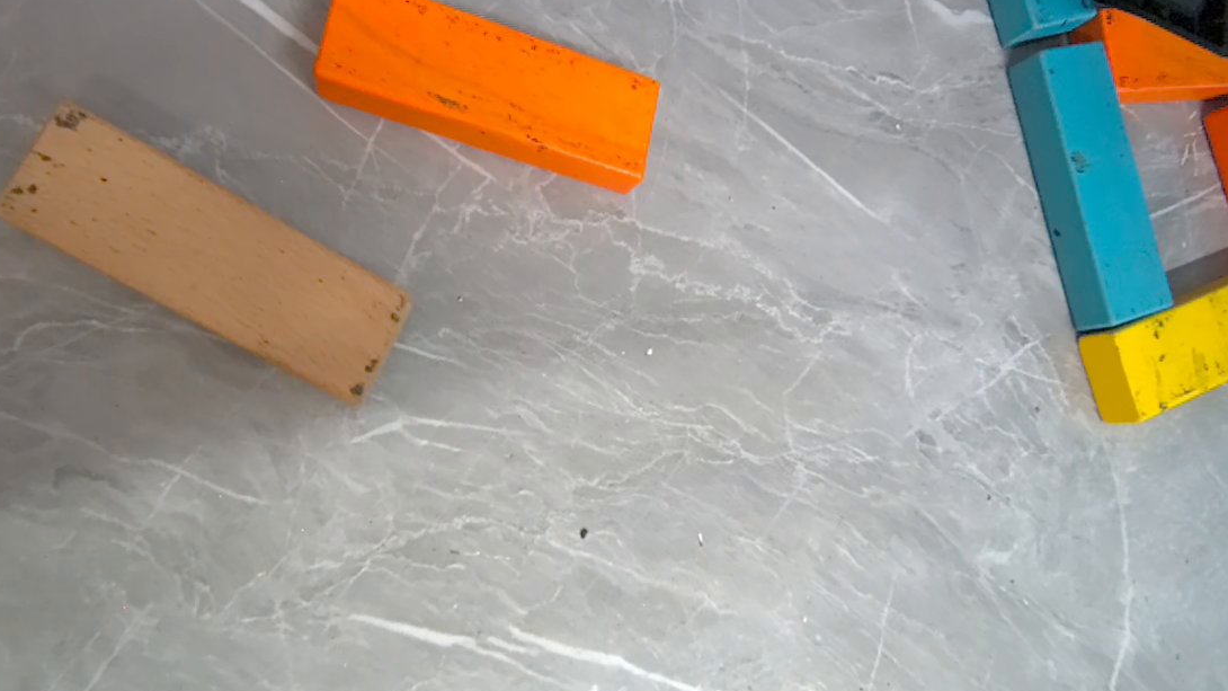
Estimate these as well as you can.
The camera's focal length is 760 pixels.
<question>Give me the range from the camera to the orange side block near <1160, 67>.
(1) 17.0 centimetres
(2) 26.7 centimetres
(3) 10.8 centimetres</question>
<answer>(2) 26.7 centimetres</answer>
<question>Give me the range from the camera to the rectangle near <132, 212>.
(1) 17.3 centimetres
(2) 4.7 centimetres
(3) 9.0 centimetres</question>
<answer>(1) 17.3 centimetres</answer>
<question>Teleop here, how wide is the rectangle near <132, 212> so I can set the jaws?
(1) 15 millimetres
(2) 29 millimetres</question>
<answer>(2) 29 millimetres</answer>
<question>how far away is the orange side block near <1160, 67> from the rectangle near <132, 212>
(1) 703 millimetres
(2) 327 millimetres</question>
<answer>(2) 327 millimetres</answer>
